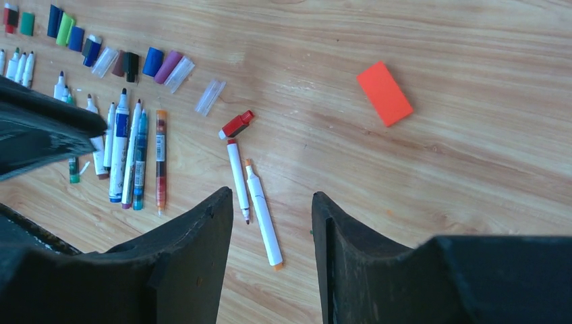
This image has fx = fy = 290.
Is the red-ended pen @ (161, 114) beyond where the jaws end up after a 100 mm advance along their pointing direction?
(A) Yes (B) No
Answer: (A)
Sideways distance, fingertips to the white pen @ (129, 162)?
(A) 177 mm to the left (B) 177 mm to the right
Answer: (A)
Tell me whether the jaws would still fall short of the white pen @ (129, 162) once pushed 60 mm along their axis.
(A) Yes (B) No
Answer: (A)
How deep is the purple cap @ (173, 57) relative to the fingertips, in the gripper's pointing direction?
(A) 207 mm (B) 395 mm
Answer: (A)
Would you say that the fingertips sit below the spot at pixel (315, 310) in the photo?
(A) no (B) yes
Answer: (A)
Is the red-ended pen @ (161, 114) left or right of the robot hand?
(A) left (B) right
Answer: (A)
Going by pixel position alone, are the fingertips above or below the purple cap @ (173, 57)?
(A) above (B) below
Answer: (B)
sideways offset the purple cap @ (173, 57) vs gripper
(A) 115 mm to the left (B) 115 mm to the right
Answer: (A)
